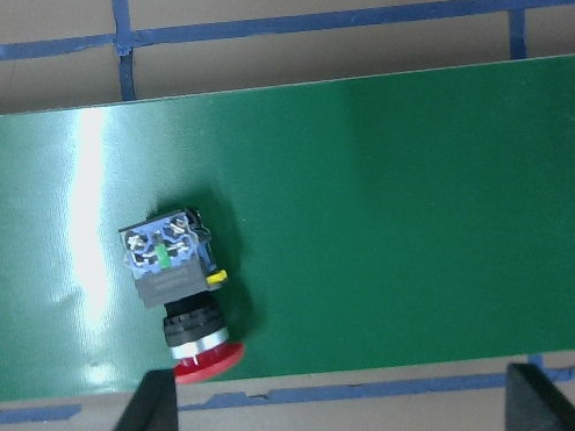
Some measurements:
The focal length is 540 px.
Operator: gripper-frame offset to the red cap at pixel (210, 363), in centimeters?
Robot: left 5.5 cm / down 4.3 cm / forward 10.3 cm
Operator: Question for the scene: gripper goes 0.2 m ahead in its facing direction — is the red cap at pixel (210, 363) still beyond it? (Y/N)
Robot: N
